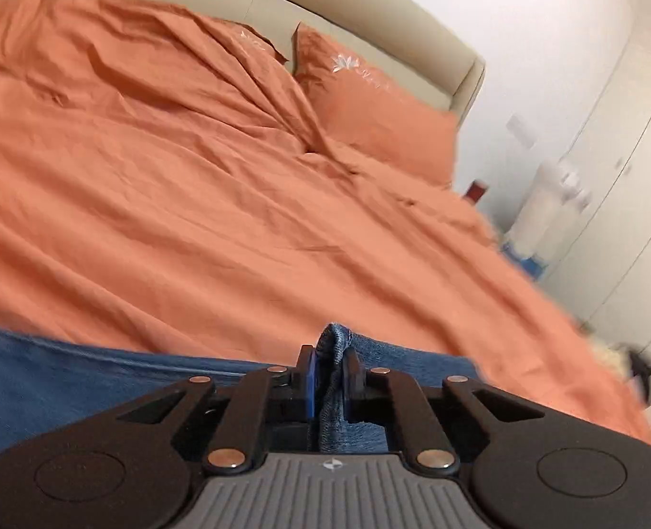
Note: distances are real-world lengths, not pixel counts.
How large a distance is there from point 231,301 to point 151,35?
2.006 ft

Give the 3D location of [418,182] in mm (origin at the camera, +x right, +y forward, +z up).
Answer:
(264, 968, 234)

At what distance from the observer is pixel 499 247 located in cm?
169.4

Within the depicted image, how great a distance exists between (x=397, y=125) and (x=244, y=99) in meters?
0.514

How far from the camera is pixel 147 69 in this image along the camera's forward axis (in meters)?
0.524

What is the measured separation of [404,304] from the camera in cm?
41.4

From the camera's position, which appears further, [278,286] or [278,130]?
[278,130]

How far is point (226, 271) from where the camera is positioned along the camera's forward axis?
30.8cm

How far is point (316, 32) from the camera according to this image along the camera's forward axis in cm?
90.9

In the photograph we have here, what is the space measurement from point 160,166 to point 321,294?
0.847ft

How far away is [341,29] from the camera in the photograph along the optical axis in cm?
97.7

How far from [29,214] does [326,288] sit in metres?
0.296

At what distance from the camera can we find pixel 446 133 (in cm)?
116.6

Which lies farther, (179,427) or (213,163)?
(213,163)

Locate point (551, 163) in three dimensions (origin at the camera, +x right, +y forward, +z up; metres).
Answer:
(1.148, 1.480, 0.517)

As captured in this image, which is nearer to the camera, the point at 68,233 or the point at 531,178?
the point at 68,233

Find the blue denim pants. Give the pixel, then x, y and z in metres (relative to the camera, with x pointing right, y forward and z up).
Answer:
(44, 381), at (-0.153, 0.139, -0.063)

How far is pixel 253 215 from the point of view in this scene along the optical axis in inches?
16.53
